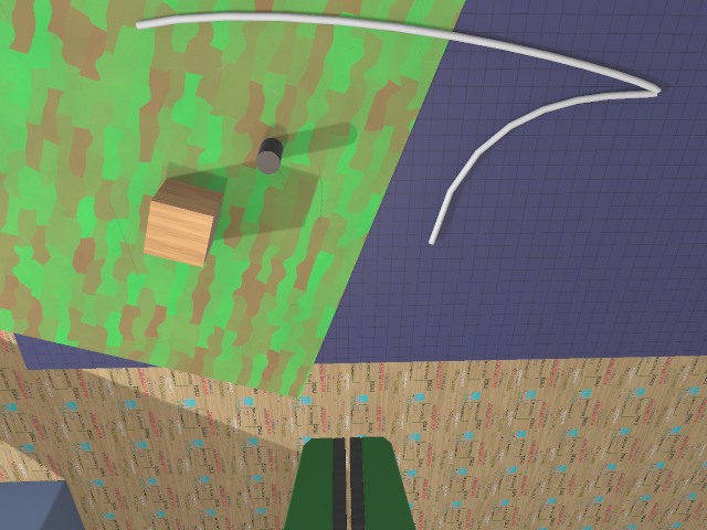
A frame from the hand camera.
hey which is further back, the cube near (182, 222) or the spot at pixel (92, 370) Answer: The spot at pixel (92, 370) lies farther out.
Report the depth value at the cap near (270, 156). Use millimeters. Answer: Roughly 335 millimeters from the viewpoint.
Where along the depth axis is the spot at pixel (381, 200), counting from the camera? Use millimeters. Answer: The camera is 385 millimeters from the spot at pixel (381, 200).
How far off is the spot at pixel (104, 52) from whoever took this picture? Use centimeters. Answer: It's roughly 32.7 centimeters from the lens.
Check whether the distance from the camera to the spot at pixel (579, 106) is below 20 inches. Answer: yes
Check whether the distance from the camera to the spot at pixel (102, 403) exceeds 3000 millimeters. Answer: no
